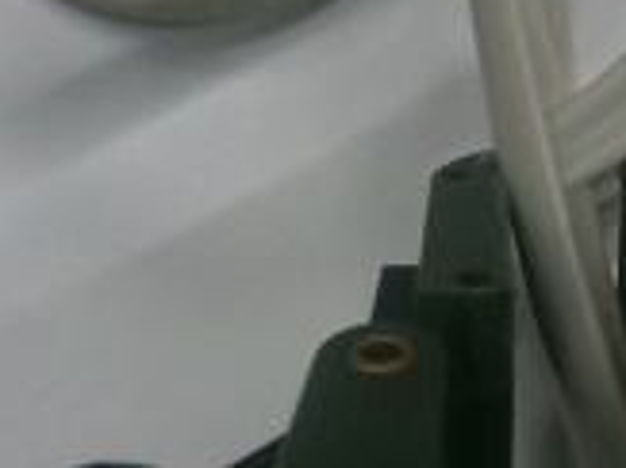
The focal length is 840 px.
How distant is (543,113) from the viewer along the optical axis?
10.1cm

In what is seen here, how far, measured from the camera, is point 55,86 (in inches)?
5.31

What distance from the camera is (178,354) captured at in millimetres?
123

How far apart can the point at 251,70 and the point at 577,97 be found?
53 mm

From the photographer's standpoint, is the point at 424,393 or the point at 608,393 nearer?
the point at 424,393

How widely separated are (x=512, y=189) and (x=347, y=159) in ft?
0.131

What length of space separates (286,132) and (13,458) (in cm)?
5.7

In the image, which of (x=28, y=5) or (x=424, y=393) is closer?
(x=424, y=393)

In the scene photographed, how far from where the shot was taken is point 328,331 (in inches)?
4.85

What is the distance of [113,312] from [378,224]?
1.52 inches

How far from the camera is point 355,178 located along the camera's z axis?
13.0 cm

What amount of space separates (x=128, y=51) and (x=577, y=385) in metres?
0.087

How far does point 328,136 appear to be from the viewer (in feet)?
0.435

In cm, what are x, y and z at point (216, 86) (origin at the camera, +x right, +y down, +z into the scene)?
(-1.4, -2.3, 13.5)

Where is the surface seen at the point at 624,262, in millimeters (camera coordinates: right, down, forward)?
(35, 4, 90)

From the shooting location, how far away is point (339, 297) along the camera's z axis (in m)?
0.125

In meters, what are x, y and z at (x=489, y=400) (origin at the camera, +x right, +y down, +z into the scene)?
(0.016, 0.015, 0.074)

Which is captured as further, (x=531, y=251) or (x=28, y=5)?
(x=28, y=5)

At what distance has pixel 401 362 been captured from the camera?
0.226ft

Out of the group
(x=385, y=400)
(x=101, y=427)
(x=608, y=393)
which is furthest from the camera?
(x=101, y=427)

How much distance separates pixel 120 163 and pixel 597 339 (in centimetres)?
7.6

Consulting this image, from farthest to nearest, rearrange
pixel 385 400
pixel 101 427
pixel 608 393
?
pixel 101 427 → pixel 608 393 → pixel 385 400

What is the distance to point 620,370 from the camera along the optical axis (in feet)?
0.287
